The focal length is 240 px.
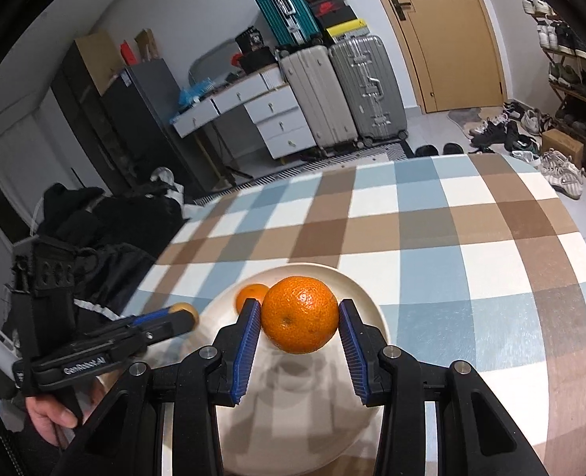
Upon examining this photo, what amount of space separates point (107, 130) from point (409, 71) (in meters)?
3.135

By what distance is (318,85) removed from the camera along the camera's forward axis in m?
1.387

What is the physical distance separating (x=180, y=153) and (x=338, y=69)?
1494mm

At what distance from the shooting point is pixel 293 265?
0.831ft

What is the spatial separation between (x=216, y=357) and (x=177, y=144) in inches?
89.80

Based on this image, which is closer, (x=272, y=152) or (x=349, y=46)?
(x=349, y=46)

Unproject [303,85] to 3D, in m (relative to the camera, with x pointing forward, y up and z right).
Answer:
(1.409, 1.029, 0.066)

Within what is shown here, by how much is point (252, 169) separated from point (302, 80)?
1021 millimetres

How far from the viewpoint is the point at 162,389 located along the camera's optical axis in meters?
0.060

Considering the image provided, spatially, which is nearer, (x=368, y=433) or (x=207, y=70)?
(x=368, y=433)

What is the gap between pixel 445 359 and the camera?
5.62 inches

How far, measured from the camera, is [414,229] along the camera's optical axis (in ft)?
0.838

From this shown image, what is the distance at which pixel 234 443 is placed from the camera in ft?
0.483

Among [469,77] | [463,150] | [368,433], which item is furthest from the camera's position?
[469,77]

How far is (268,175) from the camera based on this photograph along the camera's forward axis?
1983 millimetres

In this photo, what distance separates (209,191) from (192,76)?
1238 mm

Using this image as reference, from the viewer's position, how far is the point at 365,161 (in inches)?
57.91

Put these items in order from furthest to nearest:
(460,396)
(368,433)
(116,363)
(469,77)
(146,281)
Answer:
(469,77) → (146,281) → (368,433) → (116,363) → (460,396)

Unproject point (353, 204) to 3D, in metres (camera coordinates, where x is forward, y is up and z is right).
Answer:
(0.340, 0.048, 0.087)

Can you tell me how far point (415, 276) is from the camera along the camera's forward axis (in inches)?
8.36

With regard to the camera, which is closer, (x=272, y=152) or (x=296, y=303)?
(x=296, y=303)

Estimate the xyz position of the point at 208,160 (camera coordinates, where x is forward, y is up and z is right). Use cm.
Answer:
(222.7, 77.5, -84.0)

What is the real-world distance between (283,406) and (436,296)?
0.538 feet
